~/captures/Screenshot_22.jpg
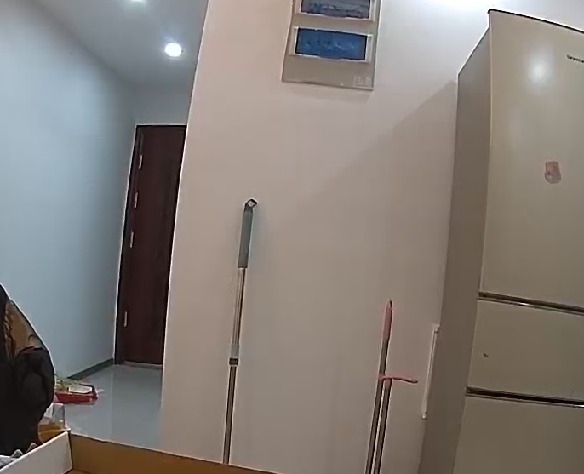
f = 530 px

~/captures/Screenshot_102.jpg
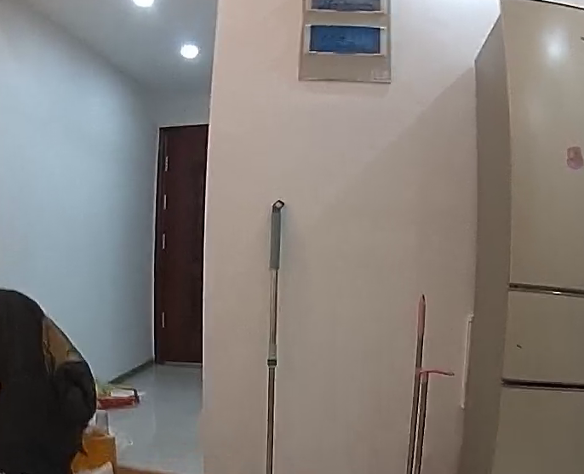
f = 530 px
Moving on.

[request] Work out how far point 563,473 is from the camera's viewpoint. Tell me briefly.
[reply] I'd estimate 3.9 feet.
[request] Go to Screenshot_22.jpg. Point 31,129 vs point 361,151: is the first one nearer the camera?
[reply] nope
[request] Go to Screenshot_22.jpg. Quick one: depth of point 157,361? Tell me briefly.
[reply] Maybe 14.5 feet.
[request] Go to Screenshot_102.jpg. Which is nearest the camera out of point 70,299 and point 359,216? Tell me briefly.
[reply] Closer: point 359,216
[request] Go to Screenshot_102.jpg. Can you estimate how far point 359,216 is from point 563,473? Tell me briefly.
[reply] My estimate is 3.5 feet.
